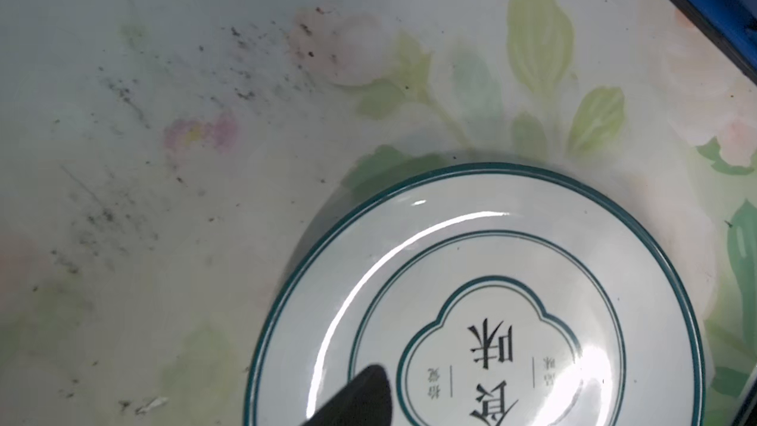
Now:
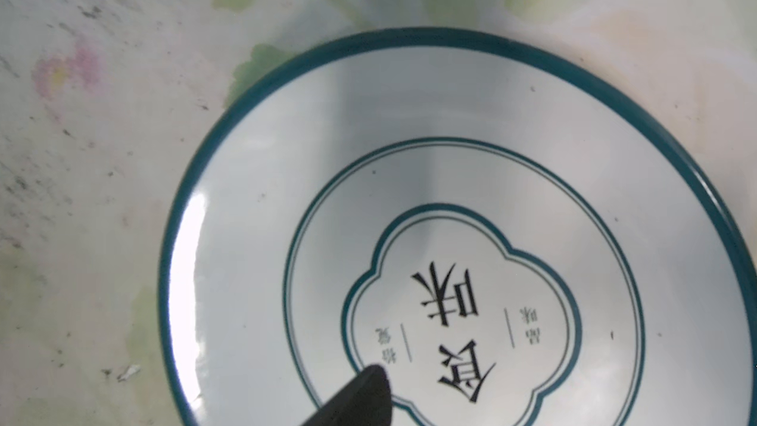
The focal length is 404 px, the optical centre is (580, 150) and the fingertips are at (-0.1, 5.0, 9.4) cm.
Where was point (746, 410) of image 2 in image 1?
out of view
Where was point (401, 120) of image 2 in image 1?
[489, 217]
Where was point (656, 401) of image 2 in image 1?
out of view
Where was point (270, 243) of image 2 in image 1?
[361, 293]
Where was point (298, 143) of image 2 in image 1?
[410, 222]
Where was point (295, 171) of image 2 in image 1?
[400, 241]
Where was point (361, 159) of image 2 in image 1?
[452, 238]
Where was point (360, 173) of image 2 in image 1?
[448, 248]
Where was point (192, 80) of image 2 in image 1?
[318, 159]
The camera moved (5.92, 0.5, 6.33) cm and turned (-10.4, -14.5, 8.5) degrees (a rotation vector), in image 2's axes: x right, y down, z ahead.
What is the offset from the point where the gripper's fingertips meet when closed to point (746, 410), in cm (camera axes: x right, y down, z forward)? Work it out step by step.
In image 1: out of view, so can't triangulate
Depth by eye: about 11.5 cm
Right of the camera: about 4.7 cm
Down from the camera: about 6.9 cm
From the fingertips = (right, down, depth) - fingertips = (4.7, 6.9, 11.5) - (-0.1, 5.0, 9.4) = (4.8, 1.9, 2.1) cm
Is that point where the fingertips would close? no
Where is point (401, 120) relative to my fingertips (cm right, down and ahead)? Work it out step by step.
In image 1: (489, 217)
Lens distortion: small
Without the rotation = (489, 217) rotated by (10.4, 14.5, -8.5) degrees = (598, 147)
Disparity in x = 598 - 401 = 197 px
Pixels from centre = 598 - 580 = 18 px
Depth = (focal length * move right - pixels from centre * move ahead) / disparity = (404 * 5.92 - 18 * 6.33) / 197 = (2391.68 - 113.94) / 197 = 2277.74 / 197 = 11.6 cm
Right of the camera = (x - centre x) * depth / focal length = (401 - 580) * 11.6 / 404 = -5.1 cm
Down from the camera = (y - centre y) * depth / focal length = (120 - 150) * 11.6 / 404 = -0.9 cm
From the fingertips = (right, down, depth) - fingertips = (-5.1, -0.9, 11.6) - (-0.1, 5.0, 9.4) = (-5.0, -5.9, 2.2) cm
Is that point where the fingertips would close? no
